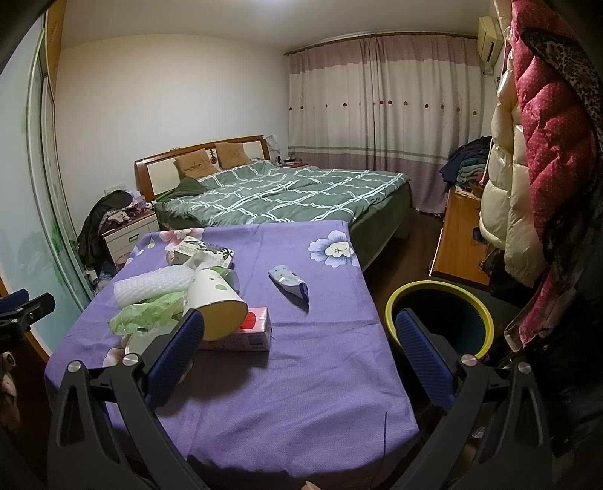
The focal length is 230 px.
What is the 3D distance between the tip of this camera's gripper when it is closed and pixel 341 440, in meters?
0.17

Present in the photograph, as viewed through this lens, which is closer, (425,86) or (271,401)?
(271,401)

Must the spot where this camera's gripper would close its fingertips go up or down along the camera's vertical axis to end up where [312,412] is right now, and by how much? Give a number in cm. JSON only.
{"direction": "down", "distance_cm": 14.3}

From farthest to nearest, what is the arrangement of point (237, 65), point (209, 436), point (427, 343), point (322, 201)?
point (237, 65), point (322, 201), point (209, 436), point (427, 343)

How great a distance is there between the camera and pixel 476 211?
47.09 inches

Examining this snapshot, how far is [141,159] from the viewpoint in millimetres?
1928

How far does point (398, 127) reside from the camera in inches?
100.64

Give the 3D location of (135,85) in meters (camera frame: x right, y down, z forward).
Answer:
(-1.780, -1.751, 1.569)

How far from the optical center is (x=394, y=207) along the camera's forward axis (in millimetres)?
1712

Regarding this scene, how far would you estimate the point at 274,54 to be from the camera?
281.5 cm

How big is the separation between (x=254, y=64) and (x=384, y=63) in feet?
6.15

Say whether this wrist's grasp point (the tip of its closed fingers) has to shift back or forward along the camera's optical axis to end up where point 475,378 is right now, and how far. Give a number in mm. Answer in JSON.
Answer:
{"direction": "back", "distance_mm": 75}

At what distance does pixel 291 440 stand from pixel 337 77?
146.42 inches

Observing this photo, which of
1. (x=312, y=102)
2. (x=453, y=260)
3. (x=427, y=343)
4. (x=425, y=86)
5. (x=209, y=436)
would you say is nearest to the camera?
(x=427, y=343)

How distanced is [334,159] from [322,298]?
128.54 inches

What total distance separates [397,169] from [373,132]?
2.032ft

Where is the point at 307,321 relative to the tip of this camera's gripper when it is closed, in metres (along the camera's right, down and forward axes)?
(0.011, 0.076, 0.207)

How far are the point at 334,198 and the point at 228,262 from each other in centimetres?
111.7

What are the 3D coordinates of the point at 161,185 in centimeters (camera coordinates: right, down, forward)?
(-149.8, -66.1, 214.2)

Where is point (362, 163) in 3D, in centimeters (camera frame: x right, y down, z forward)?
(89.3, -117.6, 307.1)

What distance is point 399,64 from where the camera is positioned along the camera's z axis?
2.12 meters

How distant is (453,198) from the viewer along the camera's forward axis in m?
1.46

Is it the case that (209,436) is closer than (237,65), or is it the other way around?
(209,436)

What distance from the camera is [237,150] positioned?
2.70 m

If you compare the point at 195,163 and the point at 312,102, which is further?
the point at 312,102

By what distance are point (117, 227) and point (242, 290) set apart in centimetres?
195.5

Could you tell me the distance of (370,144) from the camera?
2.89m
